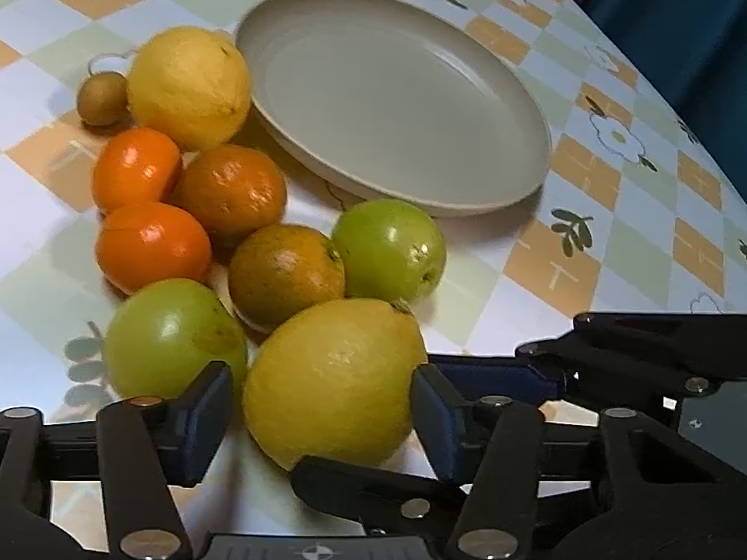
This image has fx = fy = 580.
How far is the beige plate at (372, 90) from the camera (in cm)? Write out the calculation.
True size ≈ 19.2 cm
Edge pixels: (239, 26), (544, 179)
Size in pixels = √((544 - 239)² + (179 - 26)²) = 341 px
Distance from the camera = focal length × true size / size in pixels = 580 × 19.2 / 341 = 32.7 cm
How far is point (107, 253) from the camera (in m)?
0.200
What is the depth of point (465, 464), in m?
0.105
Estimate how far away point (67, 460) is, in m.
0.095
